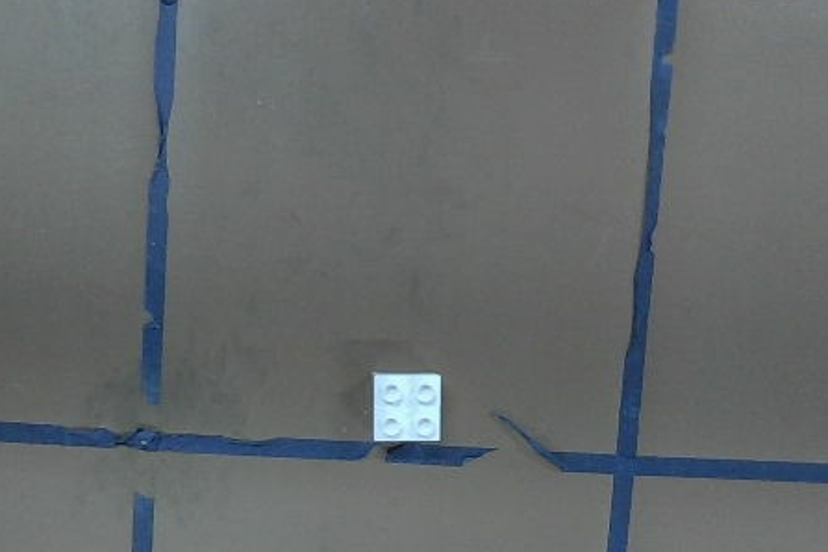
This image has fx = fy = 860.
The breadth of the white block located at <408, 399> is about 31mm.
